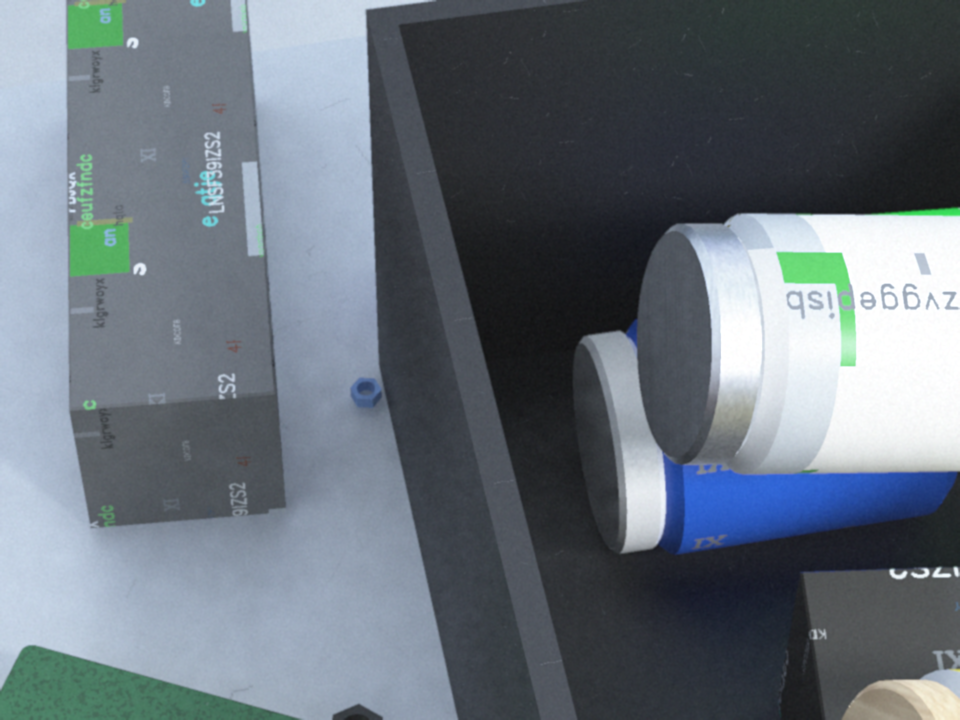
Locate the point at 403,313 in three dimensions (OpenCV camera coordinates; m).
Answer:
(-0.024, -0.015, 0.811)

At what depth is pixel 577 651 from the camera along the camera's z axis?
84.0 centimetres

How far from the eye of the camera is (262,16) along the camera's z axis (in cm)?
224.8

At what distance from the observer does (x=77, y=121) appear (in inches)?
35.76

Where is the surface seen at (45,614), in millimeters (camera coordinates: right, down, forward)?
(-143, 84, 852)

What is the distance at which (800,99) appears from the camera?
847 millimetres

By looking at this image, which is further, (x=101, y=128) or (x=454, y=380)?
(x=101, y=128)

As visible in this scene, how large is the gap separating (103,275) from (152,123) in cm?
7.3

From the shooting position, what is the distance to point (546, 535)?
34.27 inches

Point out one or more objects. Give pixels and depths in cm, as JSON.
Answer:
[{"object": "jar", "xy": [804, 344], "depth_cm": 68.7}, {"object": "nut", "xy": [364, 386], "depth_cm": 91.3}]

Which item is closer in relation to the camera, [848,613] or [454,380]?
[454,380]

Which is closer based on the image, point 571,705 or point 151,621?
point 571,705

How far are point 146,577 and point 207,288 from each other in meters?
0.099

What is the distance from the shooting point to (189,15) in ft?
3.097

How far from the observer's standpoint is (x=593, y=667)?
837mm

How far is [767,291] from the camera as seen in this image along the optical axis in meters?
0.691

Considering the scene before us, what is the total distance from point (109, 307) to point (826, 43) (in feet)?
0.819

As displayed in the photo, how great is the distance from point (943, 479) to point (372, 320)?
0.728ft
